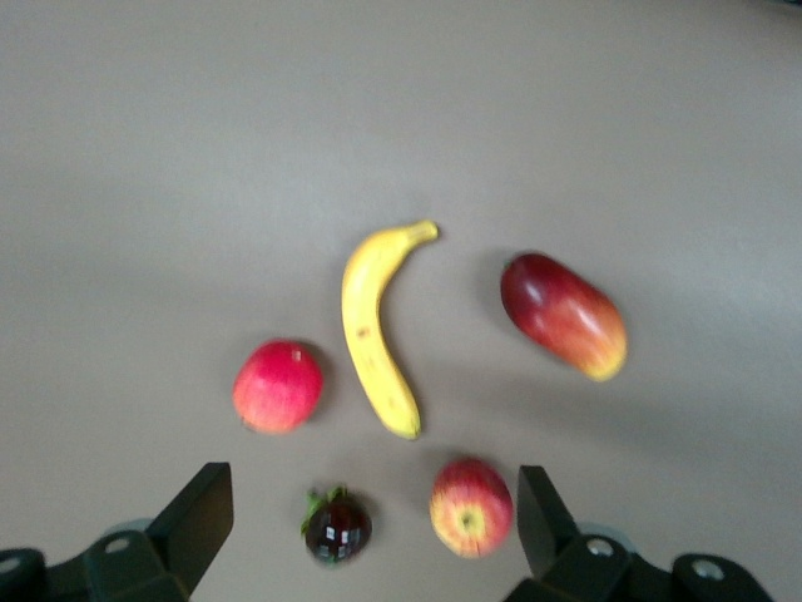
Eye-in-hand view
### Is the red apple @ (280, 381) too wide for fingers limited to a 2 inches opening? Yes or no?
Yes.

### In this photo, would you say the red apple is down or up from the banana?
down

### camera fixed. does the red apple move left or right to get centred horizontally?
right

